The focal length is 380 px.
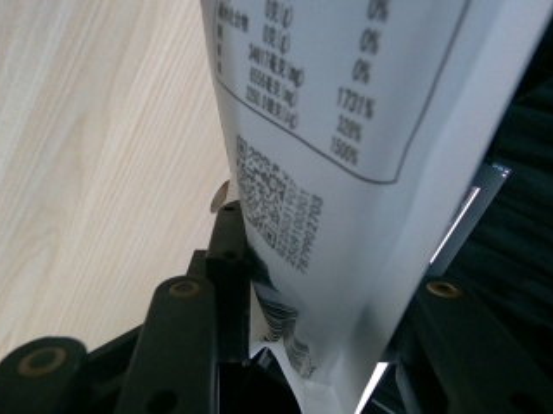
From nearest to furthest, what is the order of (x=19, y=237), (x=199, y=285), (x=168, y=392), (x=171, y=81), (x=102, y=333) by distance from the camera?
(x=168, y=392) → (x=199, y=285) → (x=19, y=237) → (x=171, y=81) → (x=102, y=333)

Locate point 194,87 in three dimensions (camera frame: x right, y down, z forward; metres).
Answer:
(-0.065, -0.095, 0.294)

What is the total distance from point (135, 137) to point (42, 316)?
0.148m

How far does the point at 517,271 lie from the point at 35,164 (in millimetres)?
2321

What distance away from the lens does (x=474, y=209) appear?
1.614 m

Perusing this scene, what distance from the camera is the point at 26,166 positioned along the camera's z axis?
0.190 metres

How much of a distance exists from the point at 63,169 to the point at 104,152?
3.1cm

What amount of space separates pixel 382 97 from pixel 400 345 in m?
0.050

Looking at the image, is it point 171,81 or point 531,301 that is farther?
point 531,301

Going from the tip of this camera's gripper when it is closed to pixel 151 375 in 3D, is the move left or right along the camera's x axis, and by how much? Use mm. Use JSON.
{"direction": "left", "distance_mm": 21}

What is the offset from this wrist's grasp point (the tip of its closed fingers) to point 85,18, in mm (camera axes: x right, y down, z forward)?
(-98, -99, 66)

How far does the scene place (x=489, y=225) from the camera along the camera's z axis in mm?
1991

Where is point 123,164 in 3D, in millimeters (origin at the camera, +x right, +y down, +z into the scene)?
(-109, -30, 263)

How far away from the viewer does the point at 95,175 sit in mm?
241

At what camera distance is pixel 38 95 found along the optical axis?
176mm

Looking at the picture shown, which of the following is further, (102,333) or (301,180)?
(102,333)

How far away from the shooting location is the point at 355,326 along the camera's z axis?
0.078 m

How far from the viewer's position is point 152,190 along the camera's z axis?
1.041 ft

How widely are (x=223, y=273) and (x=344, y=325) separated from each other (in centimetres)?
2.7

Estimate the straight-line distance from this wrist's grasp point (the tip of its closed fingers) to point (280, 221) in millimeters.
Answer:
40

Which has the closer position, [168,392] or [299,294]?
[168,392]

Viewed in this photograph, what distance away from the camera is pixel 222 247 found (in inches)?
3.30

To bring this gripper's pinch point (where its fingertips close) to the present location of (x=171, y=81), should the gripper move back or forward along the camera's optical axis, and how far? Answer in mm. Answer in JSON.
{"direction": "forward", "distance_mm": 153}

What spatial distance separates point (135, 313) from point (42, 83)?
0.306 metres

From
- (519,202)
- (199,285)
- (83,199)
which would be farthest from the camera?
(519,202)

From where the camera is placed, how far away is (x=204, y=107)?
0.325 m

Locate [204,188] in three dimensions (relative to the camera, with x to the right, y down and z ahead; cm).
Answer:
(-8.0, -2.0, 41.5)
